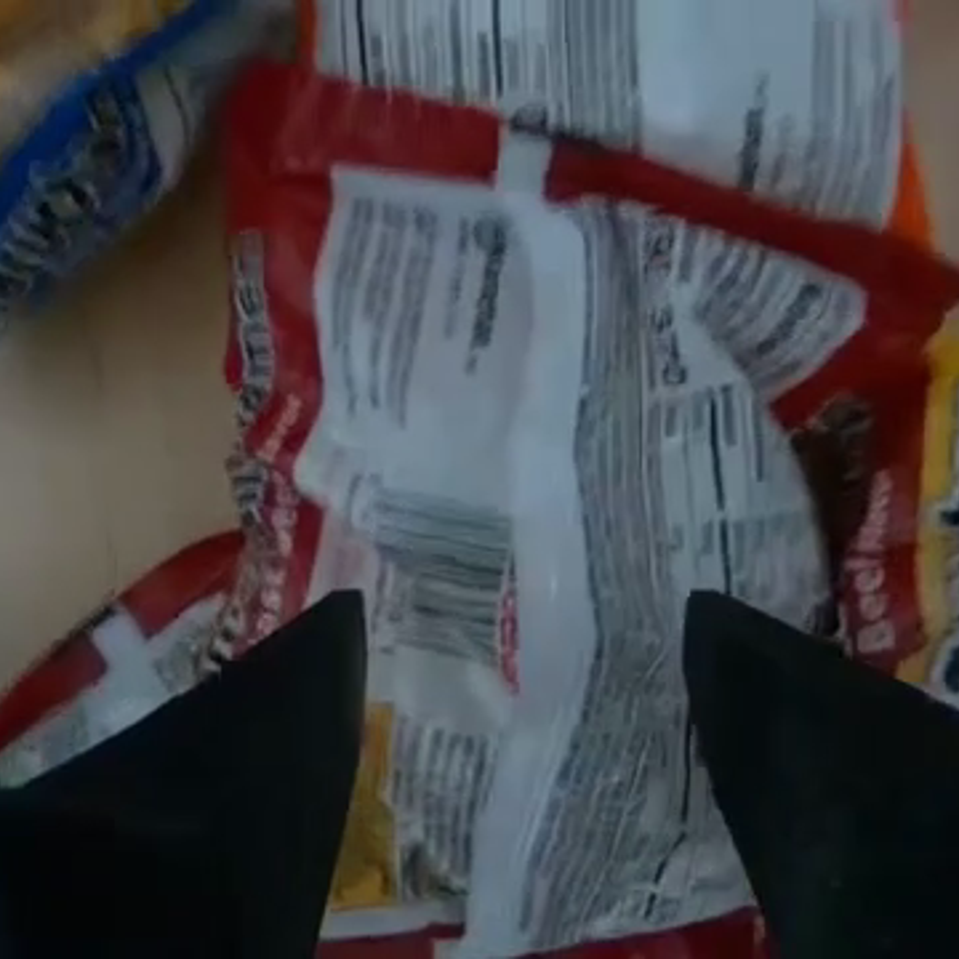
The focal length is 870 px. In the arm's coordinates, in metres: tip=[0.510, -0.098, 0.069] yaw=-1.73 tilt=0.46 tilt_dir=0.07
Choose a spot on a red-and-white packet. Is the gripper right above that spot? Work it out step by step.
Red-and-white packet: pixel (536, 456)
Spot straight below the gripper: (545, 629)
Error right in the image: about -0.001 m
Error up in the image: about 0.025 m
Image right, in the arm's axes = (cos(yaw), sin(yaw)) = (cos(-1.73), sin(-1.73)) = (-0.159, -0.987)
Image up, in the arm's axes = (-sin(yaw), cos(yaw)) = (0.987, -0.159)
Move = error right * image right + error up * image up = -0.001 * (-0.159, -0.987) + 0.025 * (0.987, -0.159) = (0.025, -0.003) m
Target = tip + move = (0.510, -0.098) + (0.025, -0.003) = (0.535, -0.101) m
Distance to move = sqrt(0.025^2 + (-0.003)^2) = 0.025 m
Lined up (within 0.02 m)? 0.025 >= 0.02, so no
